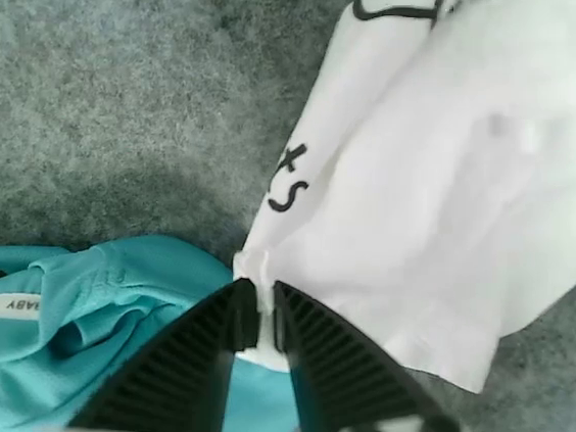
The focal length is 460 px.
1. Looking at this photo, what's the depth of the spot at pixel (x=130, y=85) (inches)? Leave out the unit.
6.8
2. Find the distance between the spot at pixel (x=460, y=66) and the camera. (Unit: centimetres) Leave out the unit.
15.0
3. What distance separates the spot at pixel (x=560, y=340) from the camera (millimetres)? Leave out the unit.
211
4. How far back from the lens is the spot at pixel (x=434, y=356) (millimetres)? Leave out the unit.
175
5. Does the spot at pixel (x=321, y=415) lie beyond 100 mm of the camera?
No
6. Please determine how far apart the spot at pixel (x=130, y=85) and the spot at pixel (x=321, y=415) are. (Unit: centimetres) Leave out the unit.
13.9
